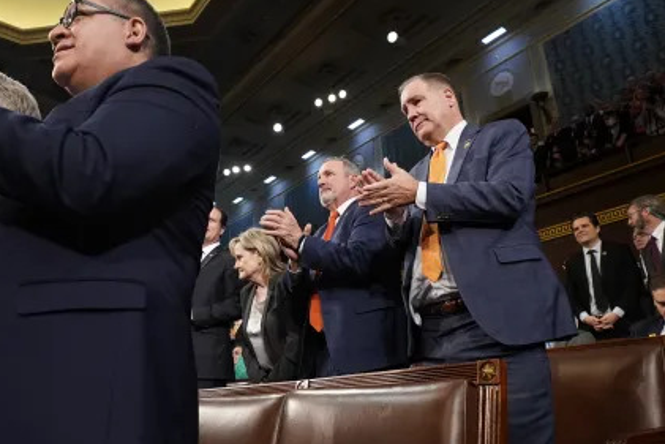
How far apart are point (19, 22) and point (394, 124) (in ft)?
19.9

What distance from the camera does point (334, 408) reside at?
116 centimetres

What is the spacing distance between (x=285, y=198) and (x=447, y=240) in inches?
448

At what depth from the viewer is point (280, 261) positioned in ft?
10.3

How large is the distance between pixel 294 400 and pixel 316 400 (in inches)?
3.5

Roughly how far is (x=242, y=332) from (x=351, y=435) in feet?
7.22

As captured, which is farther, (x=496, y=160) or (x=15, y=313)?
(x=496, y=160)

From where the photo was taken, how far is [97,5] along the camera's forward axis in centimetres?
107

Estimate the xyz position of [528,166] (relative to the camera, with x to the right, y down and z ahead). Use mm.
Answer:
(581, -162, 1708)

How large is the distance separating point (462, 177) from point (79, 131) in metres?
1.30

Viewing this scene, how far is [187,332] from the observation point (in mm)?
795

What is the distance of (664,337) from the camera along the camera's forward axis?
78.2 inches

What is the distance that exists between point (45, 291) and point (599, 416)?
196cm

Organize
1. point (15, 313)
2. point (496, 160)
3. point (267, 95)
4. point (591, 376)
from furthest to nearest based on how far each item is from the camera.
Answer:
point (267, 95) → point (591, 376) → point (496, 160) → point (15, 313)

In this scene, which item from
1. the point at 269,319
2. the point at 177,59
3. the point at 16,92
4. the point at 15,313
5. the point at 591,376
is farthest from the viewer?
the point at 269,319

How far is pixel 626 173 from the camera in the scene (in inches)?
270

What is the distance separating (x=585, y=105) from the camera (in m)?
7.80

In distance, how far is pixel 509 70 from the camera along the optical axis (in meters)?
8.76

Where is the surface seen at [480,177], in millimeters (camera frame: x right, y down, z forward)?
(456, -135, 1766)

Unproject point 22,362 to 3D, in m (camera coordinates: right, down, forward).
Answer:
(-0.37, 0.17, 0.66)

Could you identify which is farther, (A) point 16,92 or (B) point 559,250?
(B) point 559,250

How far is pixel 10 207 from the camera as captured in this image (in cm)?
78

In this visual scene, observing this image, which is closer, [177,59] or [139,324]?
[139,324]
